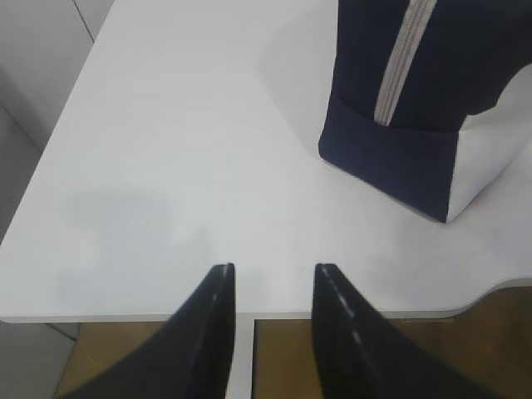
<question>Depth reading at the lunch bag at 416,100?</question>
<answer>252 millimetres</answer>
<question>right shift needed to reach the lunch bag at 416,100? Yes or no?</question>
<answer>yes</answer>
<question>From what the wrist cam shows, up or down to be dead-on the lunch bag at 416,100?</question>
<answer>up</answer>
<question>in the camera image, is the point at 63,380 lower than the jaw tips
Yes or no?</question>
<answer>yes</answer>
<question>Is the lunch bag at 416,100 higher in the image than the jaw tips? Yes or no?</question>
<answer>yes</answer>
